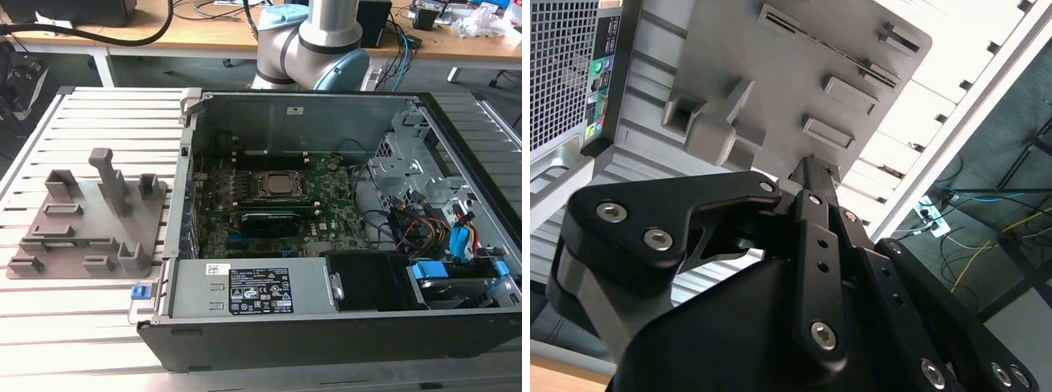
**Question:** Find the distance between the tray seen at [799, 73] and the camera.
**Answer:** ~327 mm

**Question:** Tell me which of the surface at [894, 350] and the surface at [873, 125] sits nearer to the lens.
**Answer:** the surface at [894, 350]

**Question:** Identify whichever of the surface at [816, 111] and the surface at [874, 288] lies farther from the camera.
**Answer:** the surface at [816, 111]

**Question:** How far away from the viewer does the surface at [725, 224] sit?
**Answer:** ~110 mm

**Question:** Tell me how far into the scene the surface at [842, 191] sits, measured from the camera.
**Answer:** ~406 mm

**Question:** Under 700 mm from the camera, the surface at [830, 82]? Write 1 for yes and 0 for no.
**Answer:** 1

